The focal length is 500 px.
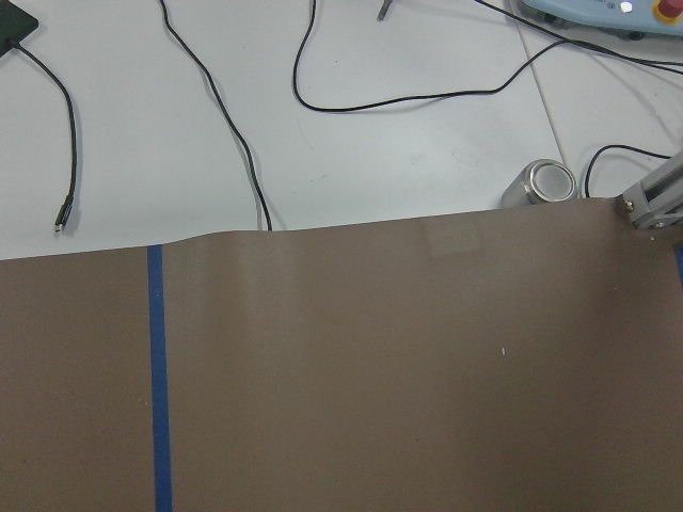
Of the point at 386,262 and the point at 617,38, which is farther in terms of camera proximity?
the point at 617,38

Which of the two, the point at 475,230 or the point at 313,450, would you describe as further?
the point at 475,230

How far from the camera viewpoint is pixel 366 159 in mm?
520

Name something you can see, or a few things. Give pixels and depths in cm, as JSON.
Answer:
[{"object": "frame post", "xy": [650, 203], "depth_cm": 37.2}, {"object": "metal can", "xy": [549, 182], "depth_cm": 47.2}]

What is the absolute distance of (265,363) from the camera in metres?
0.336

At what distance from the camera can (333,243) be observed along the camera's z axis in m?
0.370

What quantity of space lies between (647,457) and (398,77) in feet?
1.422

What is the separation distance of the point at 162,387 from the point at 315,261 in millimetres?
134

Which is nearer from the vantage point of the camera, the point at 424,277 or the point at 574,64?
the point at 424,277

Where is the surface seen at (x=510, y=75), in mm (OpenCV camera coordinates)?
(197, -214, 578)

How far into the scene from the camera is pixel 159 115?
51.4cm

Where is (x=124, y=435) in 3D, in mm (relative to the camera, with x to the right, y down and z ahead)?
(-137, 112, 313)

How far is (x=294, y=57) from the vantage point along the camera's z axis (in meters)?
0.556

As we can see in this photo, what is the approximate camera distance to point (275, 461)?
0.317 m

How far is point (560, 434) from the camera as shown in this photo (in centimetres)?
34.0

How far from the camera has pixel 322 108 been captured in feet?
1.758

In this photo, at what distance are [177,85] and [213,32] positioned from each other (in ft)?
0.268

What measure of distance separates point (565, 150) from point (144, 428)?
0.496 meters
